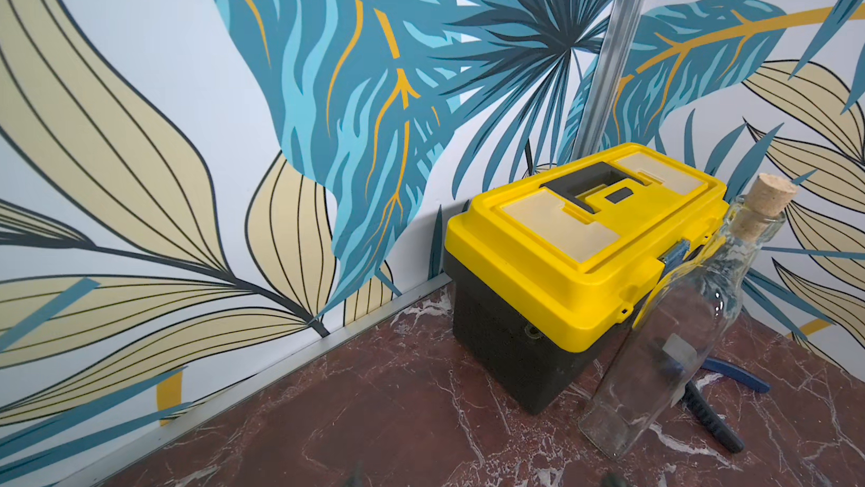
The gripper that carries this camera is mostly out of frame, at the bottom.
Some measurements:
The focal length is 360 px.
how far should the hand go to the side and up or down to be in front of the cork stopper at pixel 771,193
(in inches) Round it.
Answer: right: 7 inches / up: 2 inches
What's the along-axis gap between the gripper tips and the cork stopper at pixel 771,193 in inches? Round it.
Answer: approximately 6 inches
